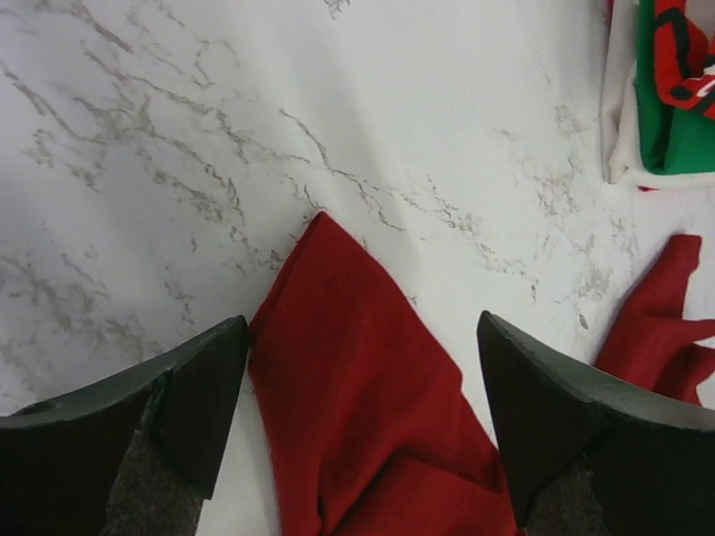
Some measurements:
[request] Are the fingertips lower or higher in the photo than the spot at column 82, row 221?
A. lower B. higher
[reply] A
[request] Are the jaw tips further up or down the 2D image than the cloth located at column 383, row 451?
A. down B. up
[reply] B
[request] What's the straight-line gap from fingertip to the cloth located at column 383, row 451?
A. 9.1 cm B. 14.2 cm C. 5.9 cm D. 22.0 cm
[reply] C
